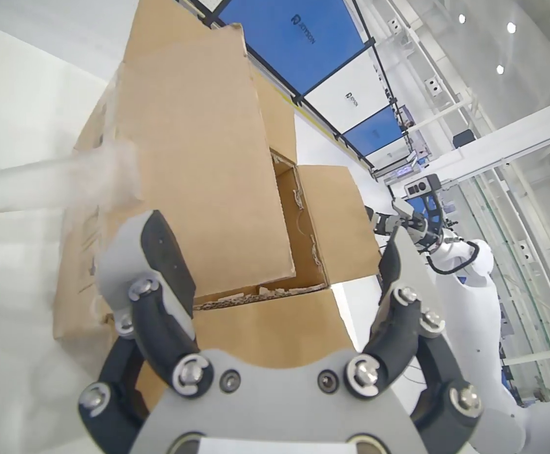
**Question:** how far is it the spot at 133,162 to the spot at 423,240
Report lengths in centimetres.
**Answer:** 49.2

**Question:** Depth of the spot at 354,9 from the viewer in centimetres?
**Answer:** 208.0

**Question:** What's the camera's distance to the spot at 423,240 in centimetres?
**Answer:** 45.1

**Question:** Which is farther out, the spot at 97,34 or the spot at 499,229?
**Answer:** spot at 499,229

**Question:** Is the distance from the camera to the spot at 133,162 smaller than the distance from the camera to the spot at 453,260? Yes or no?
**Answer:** Yes

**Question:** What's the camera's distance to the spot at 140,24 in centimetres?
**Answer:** 22.3

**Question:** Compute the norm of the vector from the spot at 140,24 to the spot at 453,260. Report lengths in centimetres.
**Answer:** 61.6

